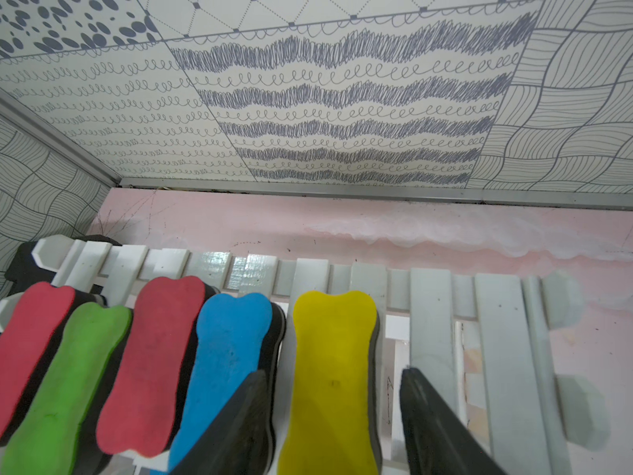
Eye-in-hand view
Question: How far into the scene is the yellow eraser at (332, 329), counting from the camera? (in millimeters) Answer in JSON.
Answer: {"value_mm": 113}

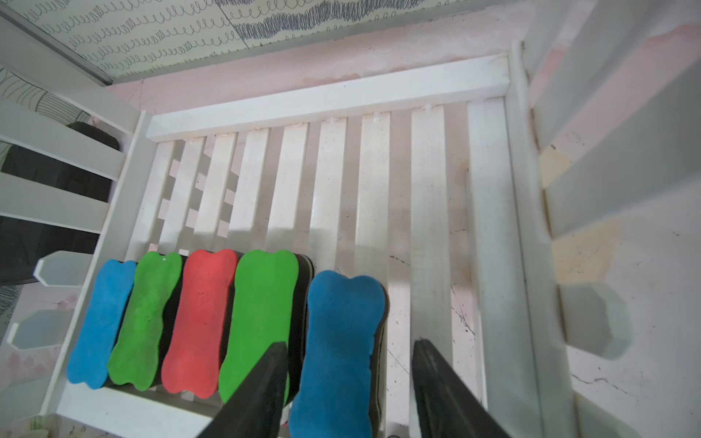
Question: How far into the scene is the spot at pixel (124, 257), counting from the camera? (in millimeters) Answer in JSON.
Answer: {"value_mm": 191}

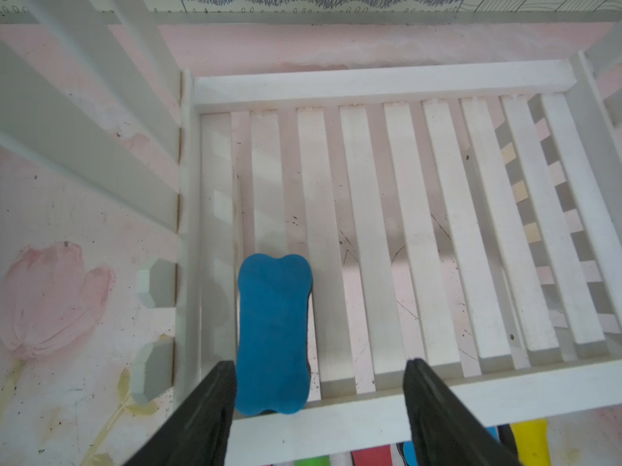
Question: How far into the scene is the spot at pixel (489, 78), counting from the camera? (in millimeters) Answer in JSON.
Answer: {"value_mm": 180}

